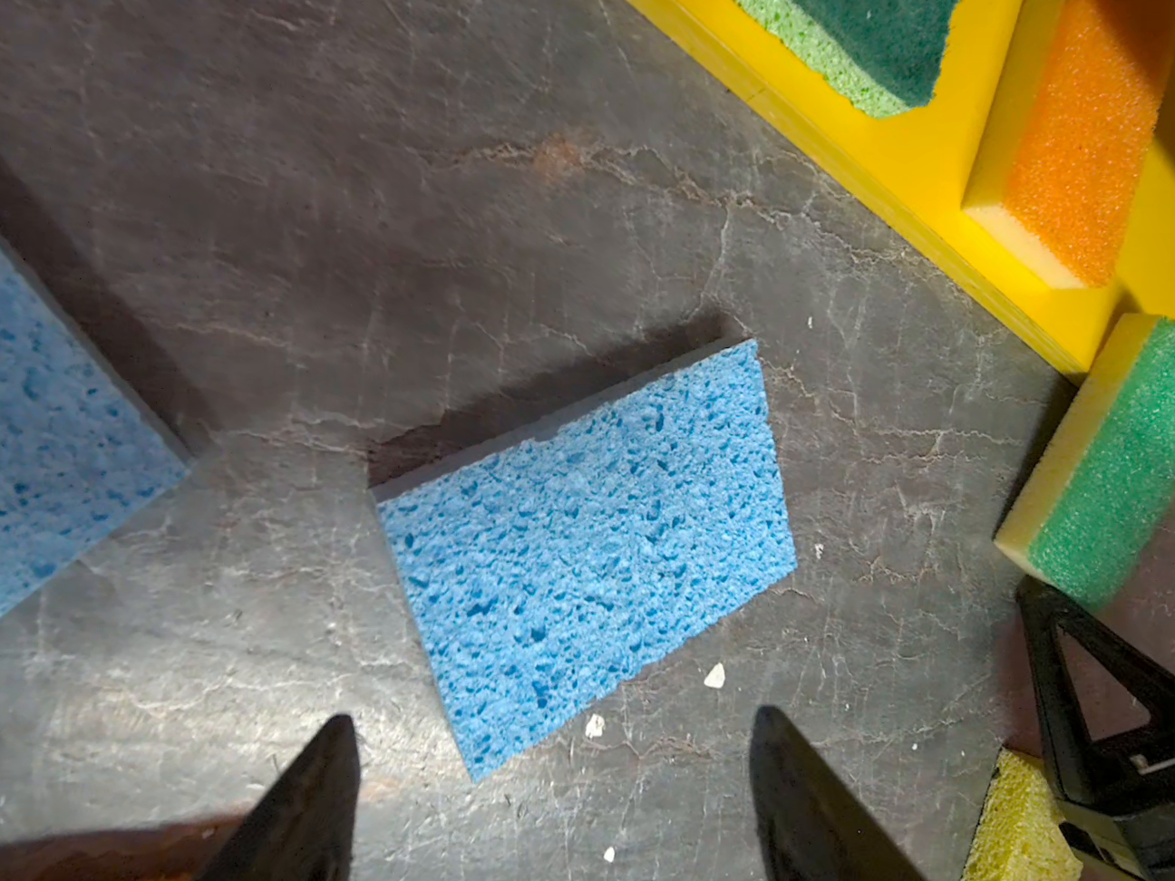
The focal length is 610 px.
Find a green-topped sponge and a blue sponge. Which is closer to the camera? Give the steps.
Green-topped sponge: pixel (1150, 401), depth ≈ 26.9 cm
Blue sponge: pixel (594, 533), depth ≈ 16.9 cm
Depths: 16.9 < 26.9
Answer: blue sponge
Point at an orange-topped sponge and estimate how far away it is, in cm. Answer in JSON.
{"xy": [1090, 50], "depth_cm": 22.2}
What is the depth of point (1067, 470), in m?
0.266
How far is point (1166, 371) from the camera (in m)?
0.269
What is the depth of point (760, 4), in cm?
17.4
